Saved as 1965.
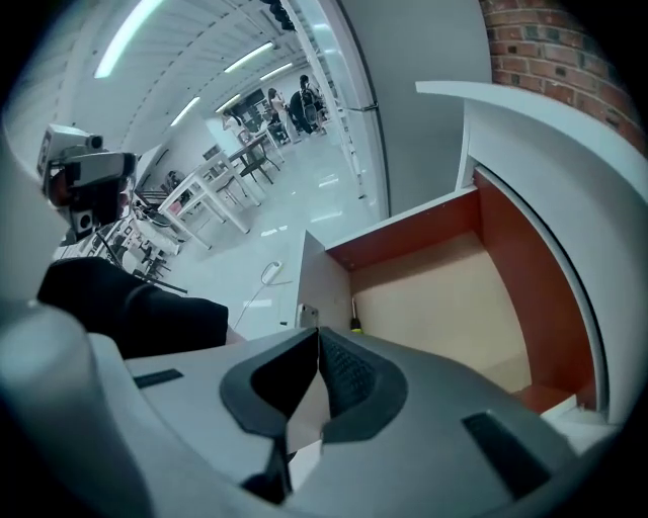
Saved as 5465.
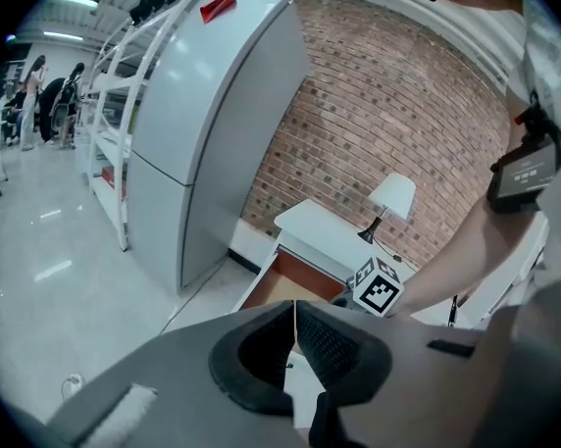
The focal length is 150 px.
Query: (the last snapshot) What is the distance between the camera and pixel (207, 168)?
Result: Pixel (207, 168) has a depth from the camera of 1.8 ft.
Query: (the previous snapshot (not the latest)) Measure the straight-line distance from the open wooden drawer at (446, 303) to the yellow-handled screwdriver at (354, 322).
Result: From the open wooden drawer at (446, 303) to the yellow-handled screwdriver at (354, 322) it is 0.5 ft.
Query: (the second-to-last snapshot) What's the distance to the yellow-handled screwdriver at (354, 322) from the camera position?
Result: In camera coordinates, the yellow-handled screwdriver at (354, 322) has a depth of 0.9 ft.
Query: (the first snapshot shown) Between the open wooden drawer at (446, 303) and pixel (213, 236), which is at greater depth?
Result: Comparing how far the open wooden drawer at (446, 303) and pixel (213, 236) are from the camera, the farther is pixel (213, 236).
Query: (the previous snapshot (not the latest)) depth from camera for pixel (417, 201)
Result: Relative to the camera, pixel (417, 201) sits at a depth of 2.1 ft.
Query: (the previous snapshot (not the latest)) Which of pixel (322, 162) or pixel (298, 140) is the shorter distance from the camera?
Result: The nearer to the camera, of pixel (322, 162) and pixel (298, 140), is pixel (322, 162).
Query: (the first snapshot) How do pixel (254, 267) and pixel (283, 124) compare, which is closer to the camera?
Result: Of pixel (254, 267) and pixel (283, 124), the camera is closer to pixel (254, 267).
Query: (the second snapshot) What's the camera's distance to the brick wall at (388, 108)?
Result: In camera coordinates, the brick wall at (388, 108) has a depth of 2.1 ft.
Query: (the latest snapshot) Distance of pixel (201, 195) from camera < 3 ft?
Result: yes
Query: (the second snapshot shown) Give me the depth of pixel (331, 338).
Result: The distance from the camera to pixel (331, 338) is 0.2 ft.
